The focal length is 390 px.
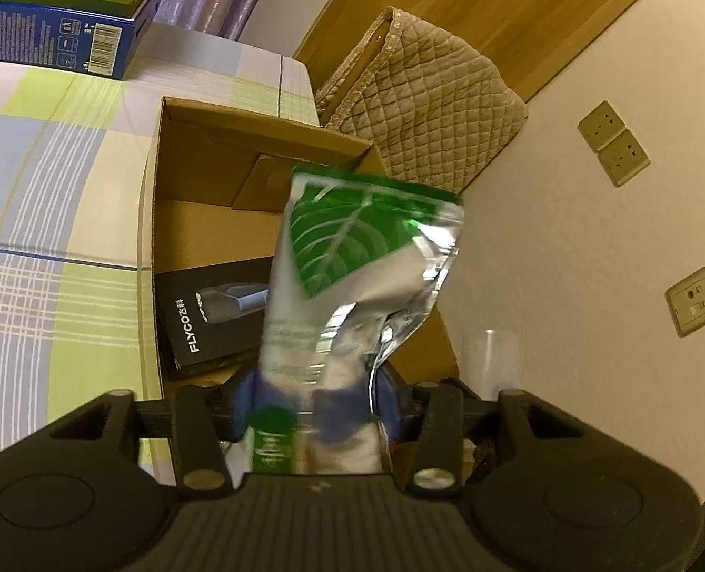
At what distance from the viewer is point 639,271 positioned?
0.55 metres

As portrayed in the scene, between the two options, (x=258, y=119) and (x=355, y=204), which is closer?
(x=355, y=204)

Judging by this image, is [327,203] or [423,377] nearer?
[327,203]

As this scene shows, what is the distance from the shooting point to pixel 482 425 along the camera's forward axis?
0.10 m

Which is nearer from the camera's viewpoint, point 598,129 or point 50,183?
point 50,183

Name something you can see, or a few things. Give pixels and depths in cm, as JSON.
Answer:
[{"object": "bedsheet", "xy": [15, 213], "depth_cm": 26.3}, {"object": "brown cardboard box", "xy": [205, 213], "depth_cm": 38.4}, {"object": "black FLYCO carton", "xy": [209, 312], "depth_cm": 29.3}, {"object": "silver foil pouch", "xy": [361, 265], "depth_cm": 12.7}]

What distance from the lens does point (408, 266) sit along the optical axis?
129mm

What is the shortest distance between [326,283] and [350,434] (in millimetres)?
51

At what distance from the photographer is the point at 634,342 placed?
54.6 cm

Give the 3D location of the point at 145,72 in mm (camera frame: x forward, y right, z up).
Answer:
(420, -274, 288)

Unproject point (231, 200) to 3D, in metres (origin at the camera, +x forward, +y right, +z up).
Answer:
(0.395, -0.127, 0.091)

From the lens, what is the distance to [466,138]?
30.60 inches

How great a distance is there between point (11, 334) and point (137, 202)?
183 mm

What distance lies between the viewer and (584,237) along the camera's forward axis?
0.66 metres

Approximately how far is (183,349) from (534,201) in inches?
29.26

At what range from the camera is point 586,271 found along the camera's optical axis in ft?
2.12

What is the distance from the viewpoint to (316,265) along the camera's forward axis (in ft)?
0.42

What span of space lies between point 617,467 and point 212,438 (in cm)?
8.1
